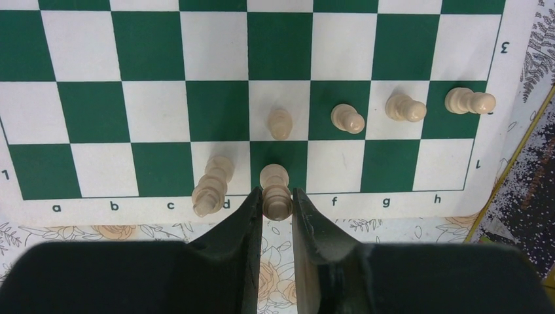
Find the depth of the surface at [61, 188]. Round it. approximately 18 cm
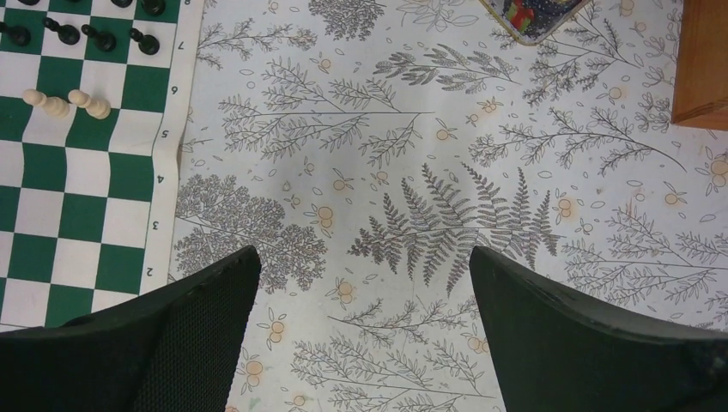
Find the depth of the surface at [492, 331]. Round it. approximately 13 cm
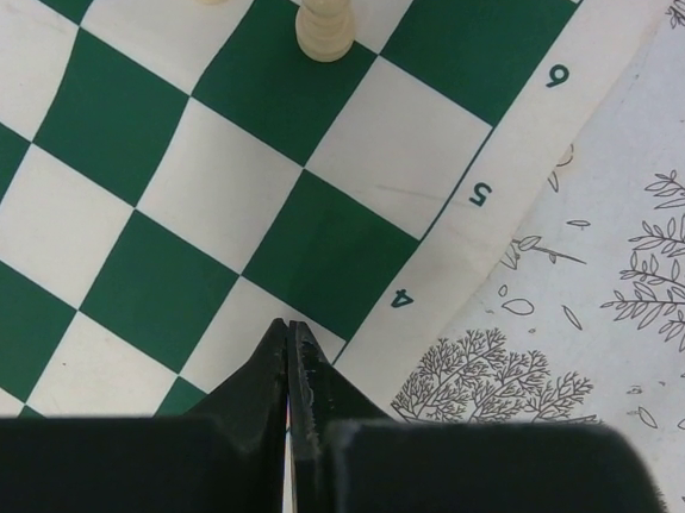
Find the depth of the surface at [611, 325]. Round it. approximately 15 cm
